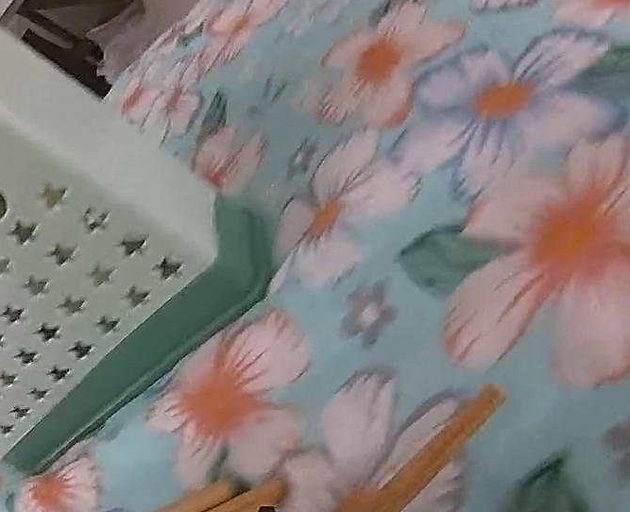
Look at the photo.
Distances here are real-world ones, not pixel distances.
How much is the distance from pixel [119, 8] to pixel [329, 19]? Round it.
198 cm.
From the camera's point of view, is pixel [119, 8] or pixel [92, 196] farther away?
Pixel [119, 8].
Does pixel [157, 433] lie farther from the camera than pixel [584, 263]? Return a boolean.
True
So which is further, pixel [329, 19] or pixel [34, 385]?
Pixel [329, 19].
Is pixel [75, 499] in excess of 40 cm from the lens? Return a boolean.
False
